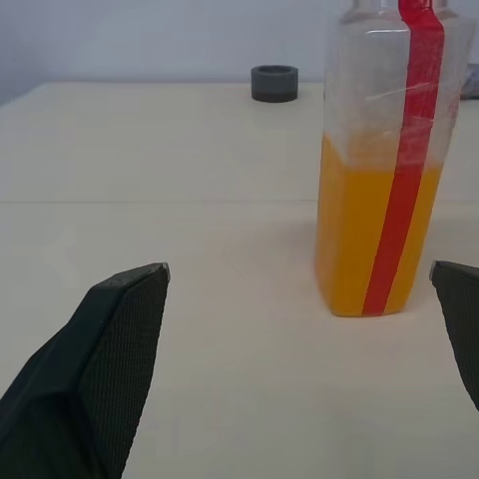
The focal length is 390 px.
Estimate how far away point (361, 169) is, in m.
0.16
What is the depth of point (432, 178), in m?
0.16
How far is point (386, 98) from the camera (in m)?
0.14
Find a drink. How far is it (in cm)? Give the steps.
Pixel: (367, 240)
Endpoints: (321, 143), (442, 168)
Apparent size = √((442 − 321)² + (168 − 143)²) = 124 px
True size ≈ 5.3 cm
Distance = focal length × true size ÷ apparent size = 390 × 5.3 ÷ 124 = 16.7 cm
